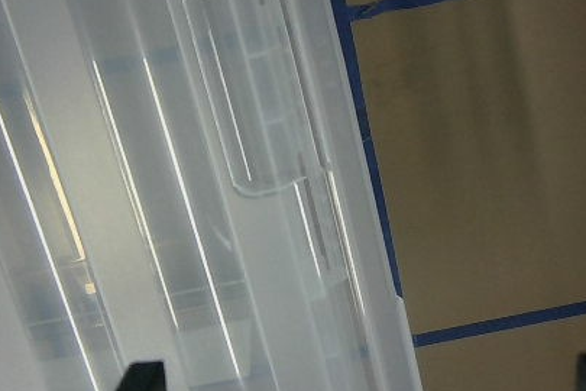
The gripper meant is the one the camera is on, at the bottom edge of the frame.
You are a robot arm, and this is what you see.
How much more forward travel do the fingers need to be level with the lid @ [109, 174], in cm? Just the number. 19.3
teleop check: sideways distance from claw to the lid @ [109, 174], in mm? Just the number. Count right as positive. -121
